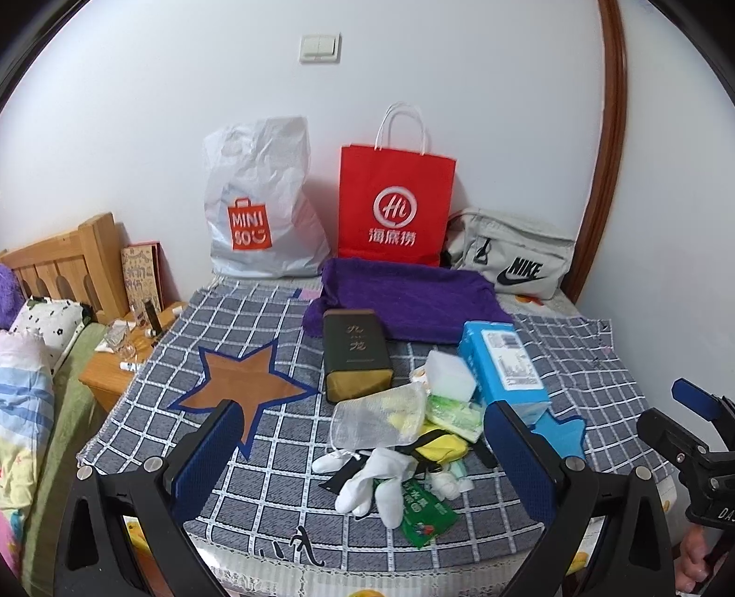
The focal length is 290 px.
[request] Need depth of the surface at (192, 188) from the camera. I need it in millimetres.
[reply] Close to 620 millimetres.
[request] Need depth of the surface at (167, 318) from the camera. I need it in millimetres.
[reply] Close to 703 millimetres.
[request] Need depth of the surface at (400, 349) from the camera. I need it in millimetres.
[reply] Close to 439 millimetres.
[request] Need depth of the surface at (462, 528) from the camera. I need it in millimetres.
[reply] Close to 210 millimetres.
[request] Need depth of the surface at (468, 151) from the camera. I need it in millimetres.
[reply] Close to 601 millimetres.
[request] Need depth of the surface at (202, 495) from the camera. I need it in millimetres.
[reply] Close to 62 millimetres.
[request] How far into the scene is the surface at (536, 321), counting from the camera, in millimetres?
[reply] I'd estimate 546 millimetres.
